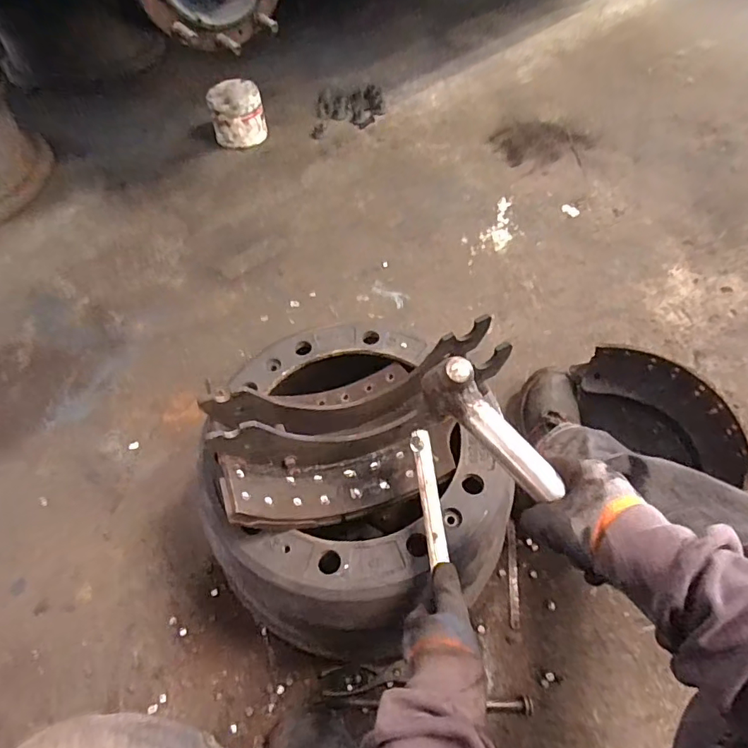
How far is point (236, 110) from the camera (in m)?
1.458
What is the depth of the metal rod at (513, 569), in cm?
79.3
